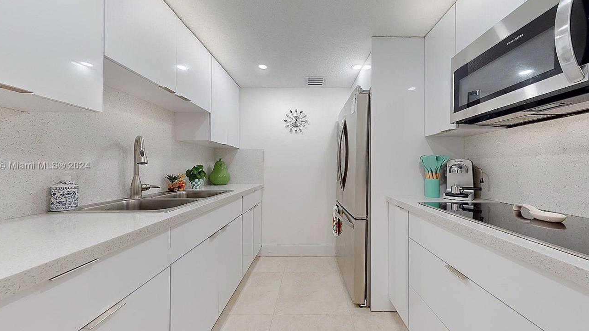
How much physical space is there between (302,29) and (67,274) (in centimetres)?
212

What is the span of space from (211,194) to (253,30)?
1437mm

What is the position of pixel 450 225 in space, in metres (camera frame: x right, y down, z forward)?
(0.70, 0.27, 1.23)

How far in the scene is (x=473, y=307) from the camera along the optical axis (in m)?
1.07

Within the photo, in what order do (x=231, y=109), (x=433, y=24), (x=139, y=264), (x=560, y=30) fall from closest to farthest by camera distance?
(x=560, y=30) < (x=139, y=264) < (x=433, y=24) < (x=231, y=109)

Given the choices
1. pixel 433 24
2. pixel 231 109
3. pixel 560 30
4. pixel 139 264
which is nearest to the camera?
pixel 560 30

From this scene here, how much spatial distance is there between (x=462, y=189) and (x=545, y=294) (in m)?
1.31

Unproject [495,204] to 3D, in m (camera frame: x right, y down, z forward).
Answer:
(1.17, 0.23, 1.60)

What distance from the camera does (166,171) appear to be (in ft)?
8.50

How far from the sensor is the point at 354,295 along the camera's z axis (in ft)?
7.71

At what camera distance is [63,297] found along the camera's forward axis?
0.76 m

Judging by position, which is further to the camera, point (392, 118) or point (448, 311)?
point (392, 118)

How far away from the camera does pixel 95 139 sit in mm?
1737

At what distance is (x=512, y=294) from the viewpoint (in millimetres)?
852

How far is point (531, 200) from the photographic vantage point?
1492 millimetres

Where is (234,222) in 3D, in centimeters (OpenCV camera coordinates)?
(-49, 47, 240)

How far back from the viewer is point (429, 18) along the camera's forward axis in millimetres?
2025

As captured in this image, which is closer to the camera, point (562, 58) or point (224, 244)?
point (562, 58)

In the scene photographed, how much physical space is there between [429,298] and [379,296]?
0.85 m

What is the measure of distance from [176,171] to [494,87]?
2584mm

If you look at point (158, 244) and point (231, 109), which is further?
point (231, 109)

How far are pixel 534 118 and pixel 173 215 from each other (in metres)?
1.81

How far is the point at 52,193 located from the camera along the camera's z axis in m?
1.40
